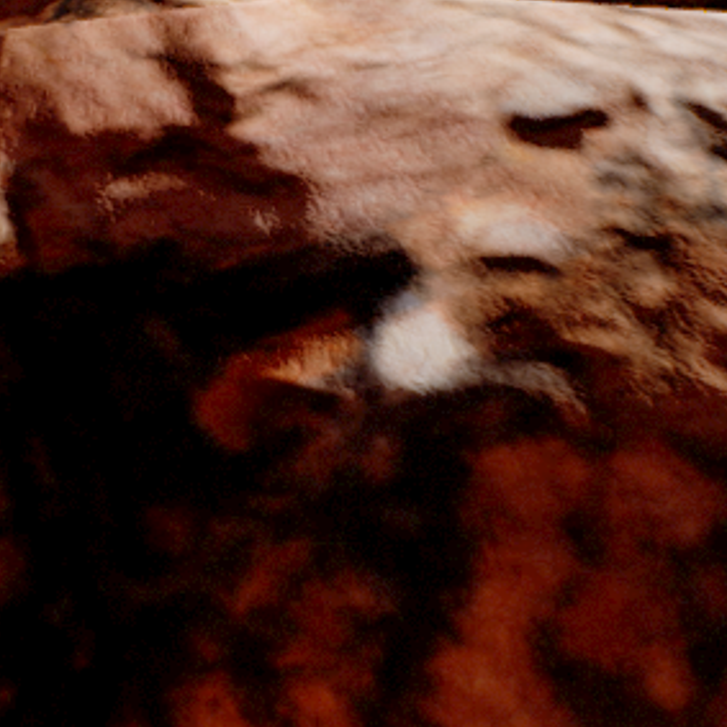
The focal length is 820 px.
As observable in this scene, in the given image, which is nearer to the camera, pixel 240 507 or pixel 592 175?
pixel 240 507

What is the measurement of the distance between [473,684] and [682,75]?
3.43 m

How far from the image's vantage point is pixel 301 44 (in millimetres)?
4522

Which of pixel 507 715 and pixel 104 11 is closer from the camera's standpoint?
pixel 507 715

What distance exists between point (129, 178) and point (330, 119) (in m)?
1.09

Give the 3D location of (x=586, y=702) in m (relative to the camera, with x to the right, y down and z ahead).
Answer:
(0.68, 1.03, 3.02)

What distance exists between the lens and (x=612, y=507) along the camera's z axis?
9.39 feet

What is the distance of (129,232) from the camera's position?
330 centimetres

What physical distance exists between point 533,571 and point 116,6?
8.48 m

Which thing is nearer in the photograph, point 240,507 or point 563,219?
point 240,507

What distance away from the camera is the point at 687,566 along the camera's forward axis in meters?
2.88

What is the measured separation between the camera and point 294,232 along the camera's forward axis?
134 inches

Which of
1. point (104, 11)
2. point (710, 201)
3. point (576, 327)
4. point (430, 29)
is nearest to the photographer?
point (576, 327)

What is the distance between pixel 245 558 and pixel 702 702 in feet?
4.88

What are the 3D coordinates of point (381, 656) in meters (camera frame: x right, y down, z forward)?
(0.04, 0.96, 3.13)

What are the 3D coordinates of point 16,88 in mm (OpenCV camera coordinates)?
(-1691, -1334, 3664)

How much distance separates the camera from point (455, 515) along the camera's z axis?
2946 millimetres

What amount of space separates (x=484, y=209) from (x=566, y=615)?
1608mm

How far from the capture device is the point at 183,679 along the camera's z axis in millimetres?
3282

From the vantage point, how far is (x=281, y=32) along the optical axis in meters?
4.57

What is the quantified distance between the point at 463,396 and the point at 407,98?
1.96 m

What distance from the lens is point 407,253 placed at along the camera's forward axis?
3.40 m

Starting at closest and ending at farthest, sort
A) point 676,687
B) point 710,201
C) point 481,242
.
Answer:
point 676,687, point 481,242, point 710,201
